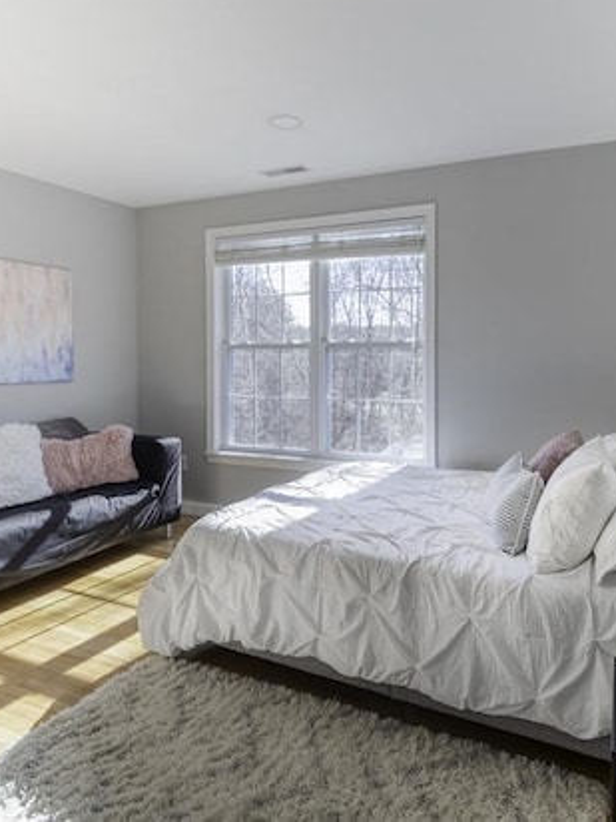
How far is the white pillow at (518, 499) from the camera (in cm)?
214.6
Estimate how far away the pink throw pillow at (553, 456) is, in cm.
271.1
